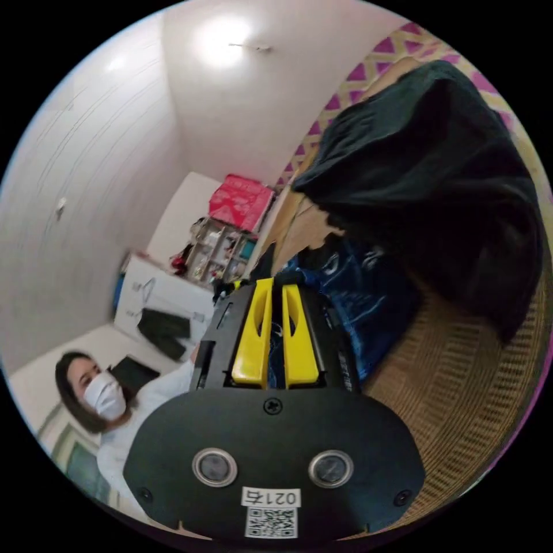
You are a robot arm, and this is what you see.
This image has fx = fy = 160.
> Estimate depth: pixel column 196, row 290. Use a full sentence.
The image puts pixel column 196, row 290 at a depth of 2.55 m.
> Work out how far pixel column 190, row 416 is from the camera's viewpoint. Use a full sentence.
The camera's distance to pixel column 190, row 416 comes out to 0.04 m.
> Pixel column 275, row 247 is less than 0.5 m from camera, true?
No.
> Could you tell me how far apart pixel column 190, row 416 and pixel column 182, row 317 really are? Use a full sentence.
Measured in 3D, the distance from pixel column 190, row 416 to pixel column 182, row 317 is 2.93 m.
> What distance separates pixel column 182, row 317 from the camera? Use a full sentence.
The z-distance from the camera to pixel column 182, row 317 is 2.44 m.
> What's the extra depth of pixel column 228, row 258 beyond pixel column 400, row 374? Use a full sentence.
Along the optical axis, pixel column 228, row 258 is offset behind pixel column 400, row 374 by 2.94 m.
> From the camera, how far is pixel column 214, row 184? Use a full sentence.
Judging by eye, pixel column 214, row 184 is 3.01 m from the camera.
